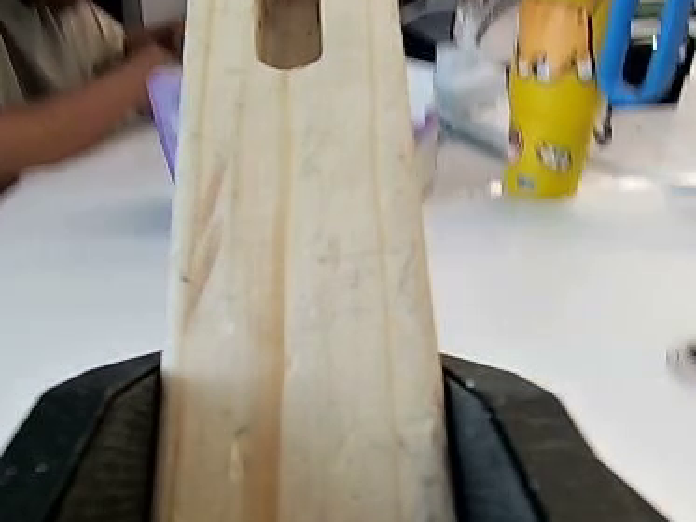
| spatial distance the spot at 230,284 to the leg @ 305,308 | 12 mm |
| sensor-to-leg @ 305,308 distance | 85 mm |
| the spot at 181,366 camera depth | 80 mm |
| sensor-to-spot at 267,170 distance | 98 mm |
